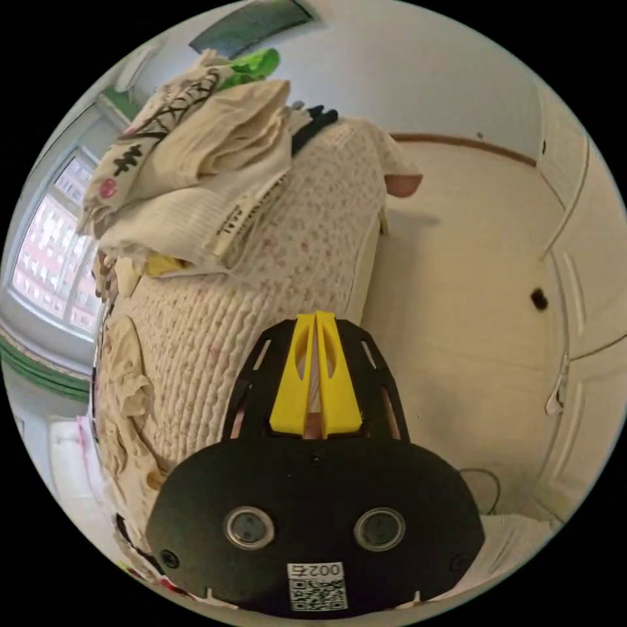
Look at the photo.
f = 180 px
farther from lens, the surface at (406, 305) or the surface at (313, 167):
the surface at (406, 305)
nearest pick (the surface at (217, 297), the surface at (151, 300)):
the surface at (217, 297)
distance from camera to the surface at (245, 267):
19 centimetres
